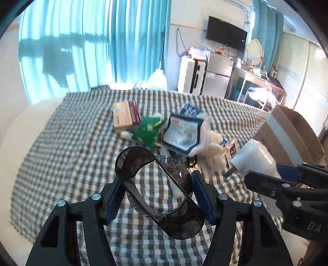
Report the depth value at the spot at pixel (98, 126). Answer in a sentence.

The camera is separated from the spot at pixel (98, 126) by 33.8 centimeters.

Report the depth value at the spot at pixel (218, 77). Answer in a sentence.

The camera is separated from the spot at pixel (218, 77) by 146.2 centimeters.

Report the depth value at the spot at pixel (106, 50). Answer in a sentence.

The camera is separated from the spot at pixel (106, 50) by 146.6 centimeters.

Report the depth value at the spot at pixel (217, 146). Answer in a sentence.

The camera is separated from the spot at pixel (217, 146) by 25.3 centimeters.

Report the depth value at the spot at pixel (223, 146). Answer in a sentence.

The camera is separated from the spot at pixel (223, 146) by 27.6 centimeters.

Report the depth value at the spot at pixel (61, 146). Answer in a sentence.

The camera is separated from the spot at pixel (61, 146) by 28.3 centimeters.

